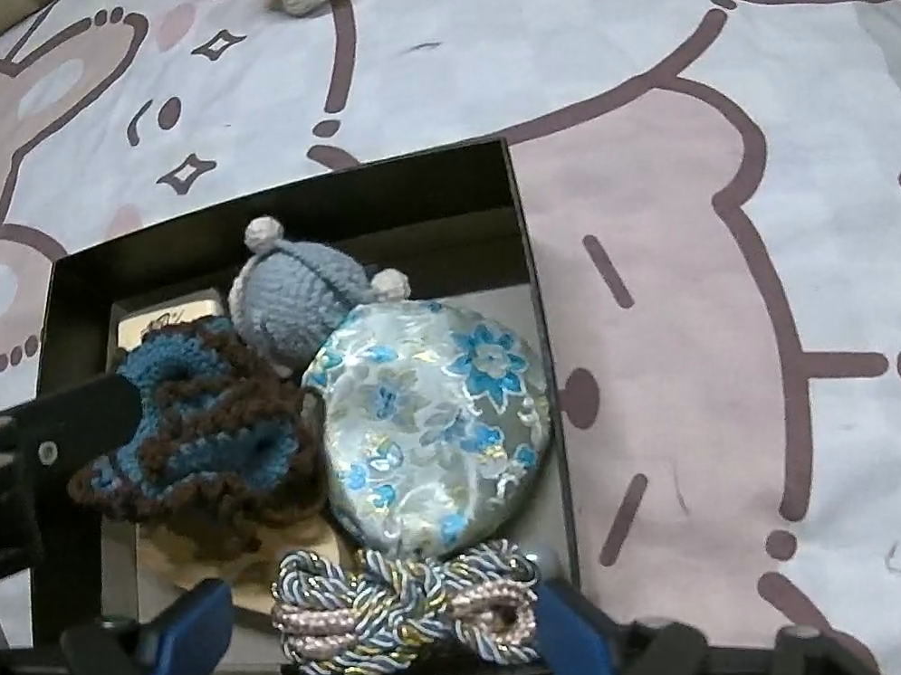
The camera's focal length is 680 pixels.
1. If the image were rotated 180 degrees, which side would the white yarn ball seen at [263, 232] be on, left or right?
right
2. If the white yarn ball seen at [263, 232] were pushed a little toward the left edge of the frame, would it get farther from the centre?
yes
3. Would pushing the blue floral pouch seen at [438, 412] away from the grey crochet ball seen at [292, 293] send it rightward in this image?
yes
